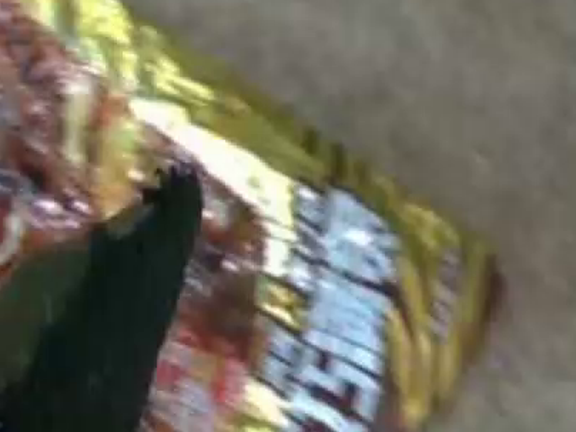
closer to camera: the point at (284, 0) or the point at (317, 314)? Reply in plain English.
The point at (317, 314), it seems.
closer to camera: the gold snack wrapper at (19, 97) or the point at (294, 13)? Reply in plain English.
The gold snack wrapper at (19, 97), it seems.
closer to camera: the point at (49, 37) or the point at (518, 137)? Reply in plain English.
The point at (49, 37), it seems.
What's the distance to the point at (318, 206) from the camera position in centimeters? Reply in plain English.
I'd estimate 16.3 centimetres.
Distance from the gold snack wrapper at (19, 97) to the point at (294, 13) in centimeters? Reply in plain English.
Around 7.0 centimetres.
